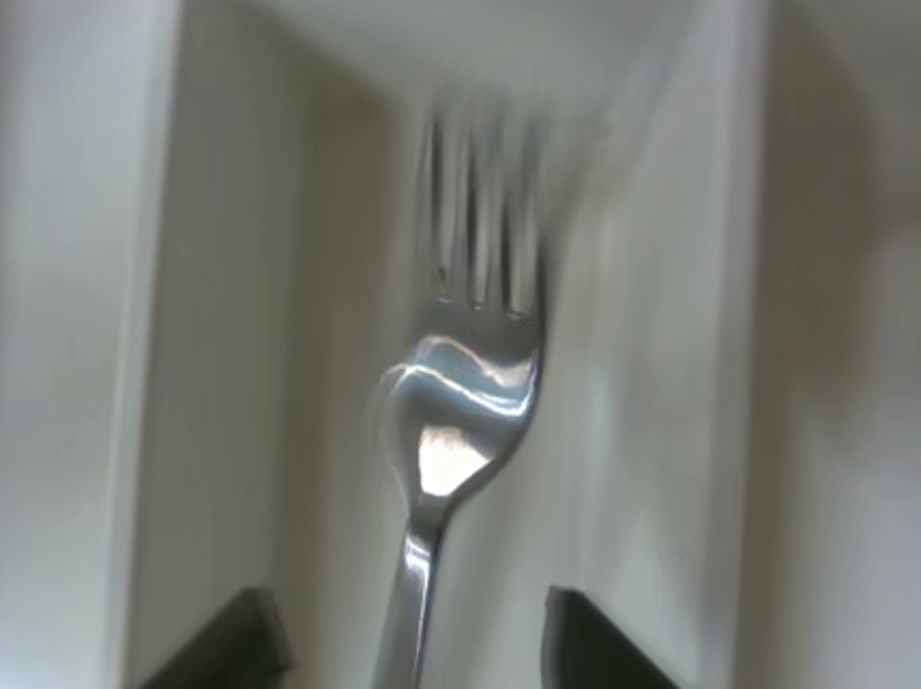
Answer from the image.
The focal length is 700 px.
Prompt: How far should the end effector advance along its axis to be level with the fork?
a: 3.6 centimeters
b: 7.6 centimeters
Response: b

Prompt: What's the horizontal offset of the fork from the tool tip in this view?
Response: 1.3 centimeters to the right

